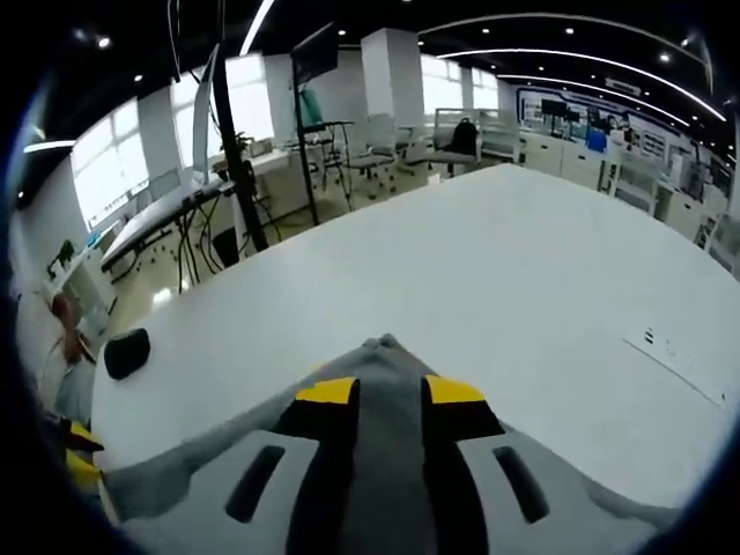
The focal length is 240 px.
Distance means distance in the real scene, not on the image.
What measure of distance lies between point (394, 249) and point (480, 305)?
5.51 inches

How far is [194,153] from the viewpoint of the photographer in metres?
0.40

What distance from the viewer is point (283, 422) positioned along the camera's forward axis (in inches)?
2.66

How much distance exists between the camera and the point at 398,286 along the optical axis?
0.26 m

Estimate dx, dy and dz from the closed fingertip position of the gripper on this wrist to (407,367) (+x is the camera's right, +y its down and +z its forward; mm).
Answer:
(7, 16, 41)

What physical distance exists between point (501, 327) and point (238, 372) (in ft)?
0.79

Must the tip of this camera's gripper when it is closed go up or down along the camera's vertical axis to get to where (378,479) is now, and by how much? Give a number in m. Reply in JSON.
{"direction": "down", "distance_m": 0.068}

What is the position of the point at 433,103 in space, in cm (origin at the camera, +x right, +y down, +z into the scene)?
(104.1, -343.4, 414.7)

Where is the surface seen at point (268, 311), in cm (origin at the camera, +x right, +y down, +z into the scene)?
(-12.3, 4.6, 24.2)

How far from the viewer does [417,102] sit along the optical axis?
3502 millimetres

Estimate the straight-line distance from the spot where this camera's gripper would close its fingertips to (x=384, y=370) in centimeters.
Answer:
4.1

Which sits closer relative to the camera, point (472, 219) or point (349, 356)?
point (349, 356)

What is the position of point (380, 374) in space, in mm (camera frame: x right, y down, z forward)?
(-1, 74, 161)

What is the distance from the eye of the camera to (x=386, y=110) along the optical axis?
3.38 meters

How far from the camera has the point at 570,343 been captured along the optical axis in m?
0.17

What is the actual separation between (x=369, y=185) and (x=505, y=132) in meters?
1.83

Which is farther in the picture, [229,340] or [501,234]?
[501,234]

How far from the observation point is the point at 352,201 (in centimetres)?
265.6

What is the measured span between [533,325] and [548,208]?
1.090 feet

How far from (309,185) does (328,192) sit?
1569 mm

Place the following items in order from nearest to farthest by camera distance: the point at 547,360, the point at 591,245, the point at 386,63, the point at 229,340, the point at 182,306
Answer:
the point at 547,360, the point at 229,340, the point at 182,306, the point at 591,245, the point at 386,63

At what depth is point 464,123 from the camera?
2.05 m

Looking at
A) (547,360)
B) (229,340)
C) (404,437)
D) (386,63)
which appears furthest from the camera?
(386,63)

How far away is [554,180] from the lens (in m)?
0.57

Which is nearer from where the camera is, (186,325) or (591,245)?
(186,325)

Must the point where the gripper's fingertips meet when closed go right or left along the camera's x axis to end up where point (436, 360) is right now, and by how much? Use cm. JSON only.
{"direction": "right", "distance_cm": 3.1}

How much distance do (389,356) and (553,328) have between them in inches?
6.08
